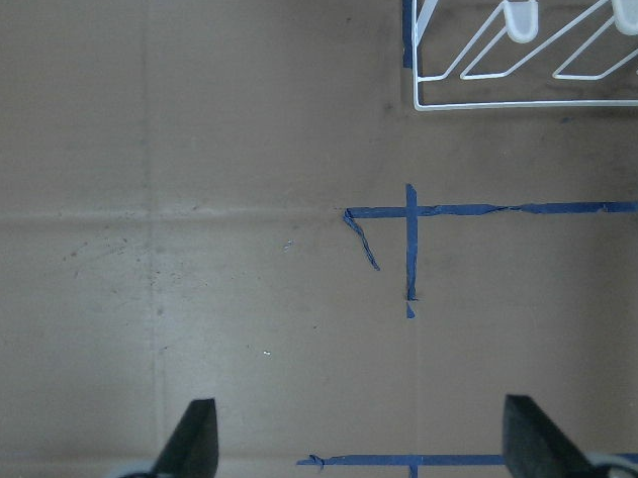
lens-to-spot at pixel <419, 396> distance (millimeters) = 451
estimated depth of the spot at pixel <254, 164> (millimeters) = 451
d(the spot at pixel <518, 26>, the spot at pixel <85, 278>) (millimeters) = 426
larger camera distance the spot at pixel <518, 26> or the spot at pixel <625, 383> = spot at pixel <625, 383>
the spot at pixel <527, 115> depth (from camera) (millimeters) = 439
depth of the spot at pixel <587, 407> (millimeters) = 444
the spot at pixel <85, 278> distance from viewpoint (millimeters) = 461
the spot at pixel <254, 164> distance from the spot at pixel <419, 396> (millimeters) = 274
